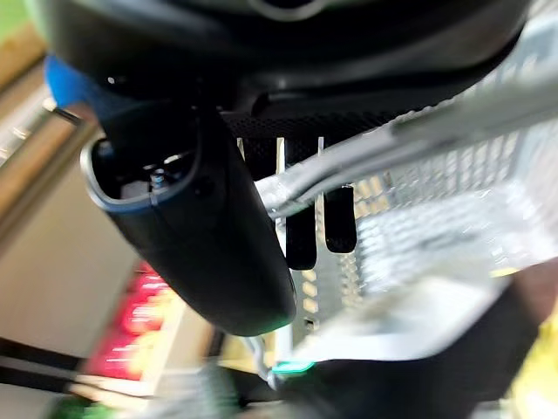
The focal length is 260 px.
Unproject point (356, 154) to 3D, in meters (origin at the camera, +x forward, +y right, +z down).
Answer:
(0.082, 0.024, -0.020)

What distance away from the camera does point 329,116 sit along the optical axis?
7.0 centimetres

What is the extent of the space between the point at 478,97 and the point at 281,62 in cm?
6.6

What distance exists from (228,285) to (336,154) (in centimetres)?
5.1

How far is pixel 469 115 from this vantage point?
7.8cm

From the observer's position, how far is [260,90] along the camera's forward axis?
0.051 m

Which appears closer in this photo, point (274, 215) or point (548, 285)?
point (274, 215)

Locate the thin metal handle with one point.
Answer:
(418, 131)

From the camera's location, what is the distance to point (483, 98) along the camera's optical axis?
3.00 inches

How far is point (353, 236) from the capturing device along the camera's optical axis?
0.453ft

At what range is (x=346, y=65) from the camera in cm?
4.7

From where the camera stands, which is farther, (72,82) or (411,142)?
(411,142)

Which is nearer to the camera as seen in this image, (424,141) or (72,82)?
(72,82)

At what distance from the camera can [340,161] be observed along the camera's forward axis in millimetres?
80

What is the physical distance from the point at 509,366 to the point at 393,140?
183mm

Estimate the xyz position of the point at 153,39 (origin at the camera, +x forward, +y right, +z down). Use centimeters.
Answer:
(4.0, -1.9, -2.7)

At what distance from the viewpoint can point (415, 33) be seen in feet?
0.141

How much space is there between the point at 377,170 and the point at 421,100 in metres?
0.032
